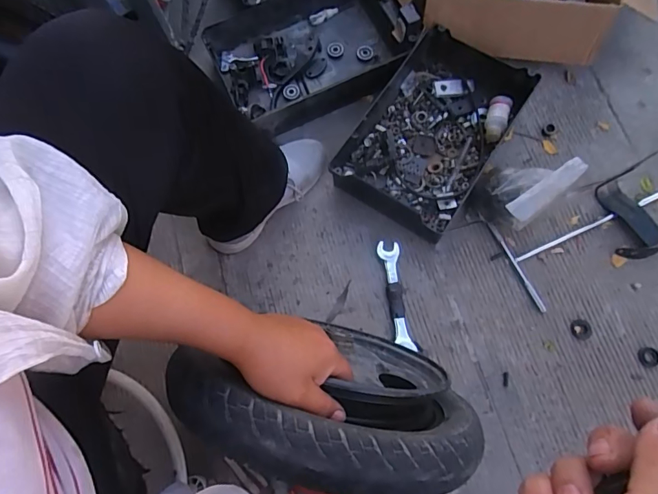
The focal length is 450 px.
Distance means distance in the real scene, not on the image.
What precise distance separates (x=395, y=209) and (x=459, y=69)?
29.0 cm

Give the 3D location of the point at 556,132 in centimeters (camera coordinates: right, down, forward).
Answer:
(40.7, -20.6, 81.2)

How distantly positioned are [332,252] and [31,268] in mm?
533

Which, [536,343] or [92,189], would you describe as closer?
[92,189]

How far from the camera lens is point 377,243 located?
0.759 metres

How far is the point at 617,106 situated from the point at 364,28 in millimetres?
498

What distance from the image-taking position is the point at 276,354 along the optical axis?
369 mm

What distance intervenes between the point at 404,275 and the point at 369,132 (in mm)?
261

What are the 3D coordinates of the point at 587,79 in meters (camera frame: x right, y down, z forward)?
(0.482, -0.312, 0.846)

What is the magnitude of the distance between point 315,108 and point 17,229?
0.605 meters

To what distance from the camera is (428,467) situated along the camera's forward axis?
0.377 m

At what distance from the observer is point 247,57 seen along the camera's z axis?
870mm

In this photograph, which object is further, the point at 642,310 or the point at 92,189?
the point at 642,310

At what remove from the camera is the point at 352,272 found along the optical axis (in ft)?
2.473

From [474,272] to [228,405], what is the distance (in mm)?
500

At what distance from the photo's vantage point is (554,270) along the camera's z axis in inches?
29.18

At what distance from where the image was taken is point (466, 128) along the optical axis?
2.665 feet

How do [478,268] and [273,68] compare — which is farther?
[273,68]

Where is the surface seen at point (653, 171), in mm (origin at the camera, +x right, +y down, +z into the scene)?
(564, -132, 787)

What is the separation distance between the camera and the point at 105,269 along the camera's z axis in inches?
12.25

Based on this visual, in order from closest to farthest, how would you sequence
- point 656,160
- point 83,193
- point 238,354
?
point 83,193 < point 238,354 < point 656,160

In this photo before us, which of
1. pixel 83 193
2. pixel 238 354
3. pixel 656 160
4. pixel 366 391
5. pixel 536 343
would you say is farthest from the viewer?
pixel 656 160

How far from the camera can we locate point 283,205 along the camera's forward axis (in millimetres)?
771
